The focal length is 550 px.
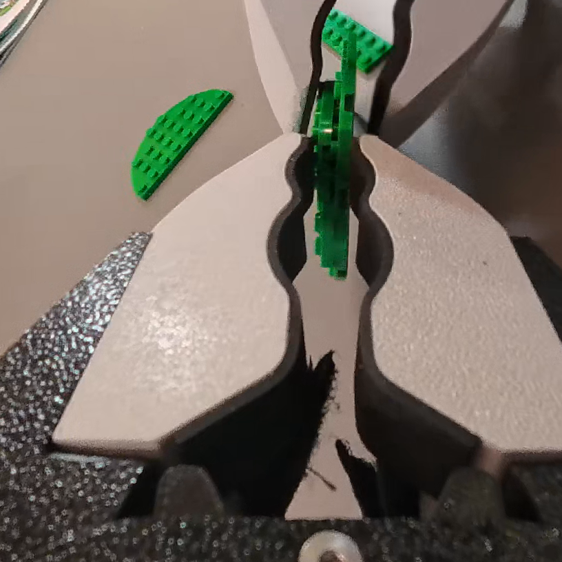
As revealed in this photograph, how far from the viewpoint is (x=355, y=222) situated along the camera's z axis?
187 millimetres

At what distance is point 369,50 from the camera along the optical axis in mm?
213

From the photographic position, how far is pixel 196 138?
25.4cm

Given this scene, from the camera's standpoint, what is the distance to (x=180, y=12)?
0.315 meters

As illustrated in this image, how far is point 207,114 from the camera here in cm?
25.2

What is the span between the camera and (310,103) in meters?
0.142
